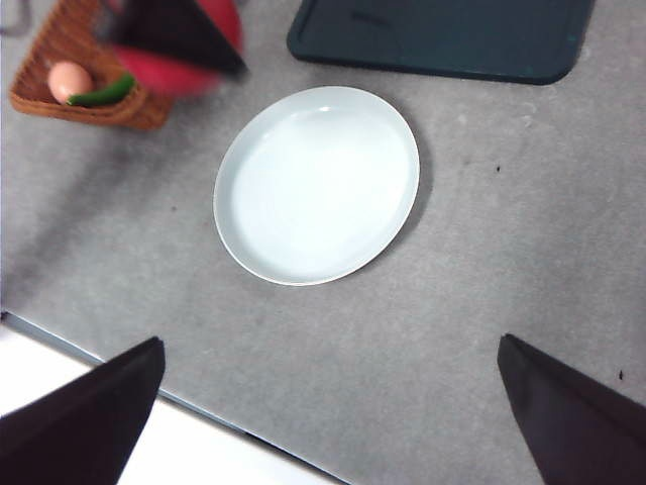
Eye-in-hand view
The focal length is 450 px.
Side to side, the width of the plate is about 0.19 m.
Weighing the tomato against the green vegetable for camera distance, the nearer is the tomato.
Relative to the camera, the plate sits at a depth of 0.40 m.
